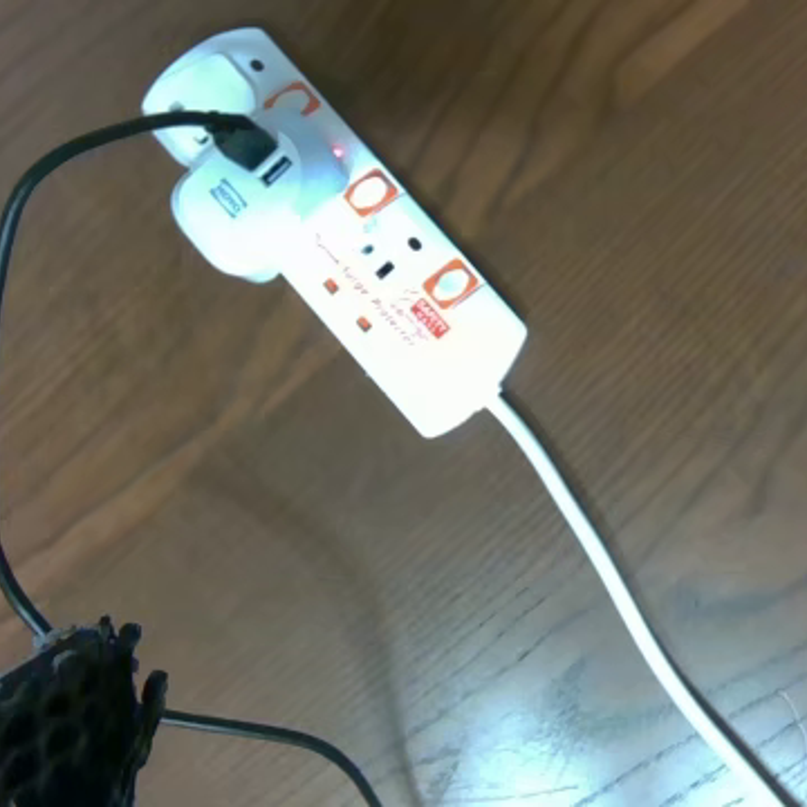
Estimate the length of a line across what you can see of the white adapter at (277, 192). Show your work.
Real span: about 20.4 cm
Endpoints: (167, 69), (474, 411)
Span in the image = sqrt((474 - 167)^2 + (411 - 69)^2) = 460 px
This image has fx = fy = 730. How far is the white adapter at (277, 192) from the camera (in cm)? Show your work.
Depth = focal length * real span / span in the image = 730 * 20.4 / 460 = 32.4 cm
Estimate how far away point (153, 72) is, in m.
0.353
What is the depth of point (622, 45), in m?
0.335
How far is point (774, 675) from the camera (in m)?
0.325
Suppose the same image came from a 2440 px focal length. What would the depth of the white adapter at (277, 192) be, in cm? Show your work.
Depth = focal length * real span / span in the image = 2440 * 20.4 / 460 = 108.2 cm
